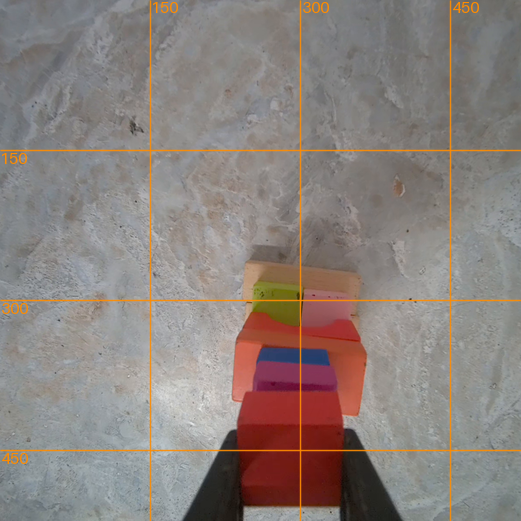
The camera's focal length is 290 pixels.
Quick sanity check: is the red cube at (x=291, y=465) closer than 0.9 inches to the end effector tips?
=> yes
